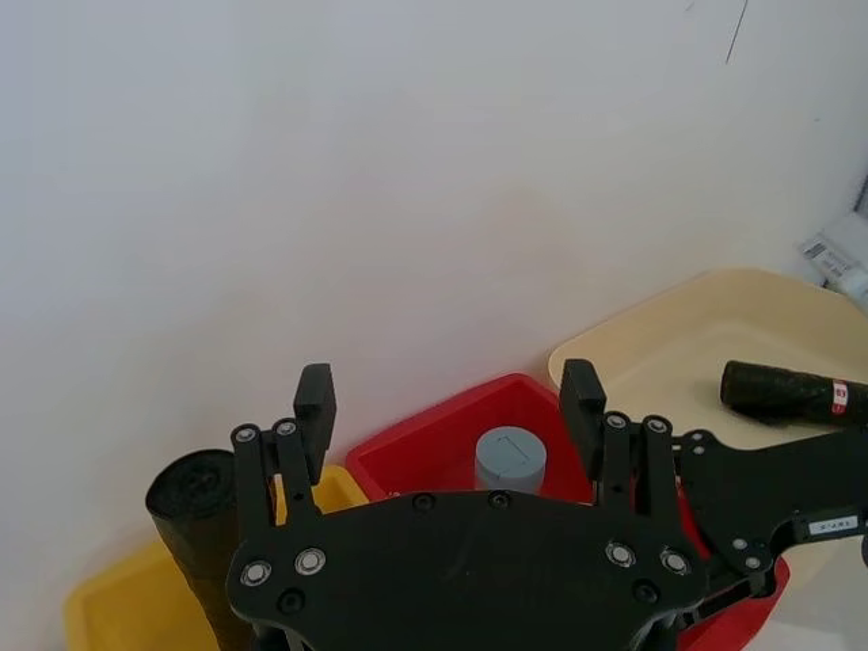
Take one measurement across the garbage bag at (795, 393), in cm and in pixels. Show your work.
Actual size ≈ 4.8 cm
Edge pixels: (791, 422), (799, 371)
Size in pixels = sqrt((799 - 791)^2 + (422 - 371)^2) = 52 px
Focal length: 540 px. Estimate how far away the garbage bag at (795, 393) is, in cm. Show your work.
Distance = focal length * actual size / size in pixels = 540 * 4.8 / 52 = 49.8 cm
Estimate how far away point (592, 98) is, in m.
0.399
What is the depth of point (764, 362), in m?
0.560
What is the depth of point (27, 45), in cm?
22.0
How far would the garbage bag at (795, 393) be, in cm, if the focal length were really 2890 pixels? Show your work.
Distance = focal length * actual size / size in pixels = 2890 * 4.8 / 52 = 266.8 cm
